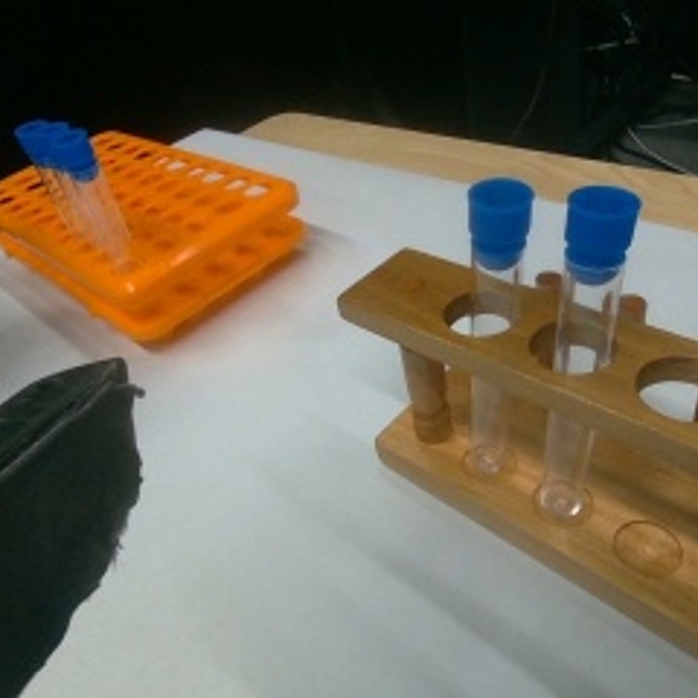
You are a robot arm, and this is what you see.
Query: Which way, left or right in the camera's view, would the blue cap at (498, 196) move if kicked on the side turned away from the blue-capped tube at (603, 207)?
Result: right
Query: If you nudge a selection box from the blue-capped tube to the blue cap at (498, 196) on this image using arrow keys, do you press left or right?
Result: left
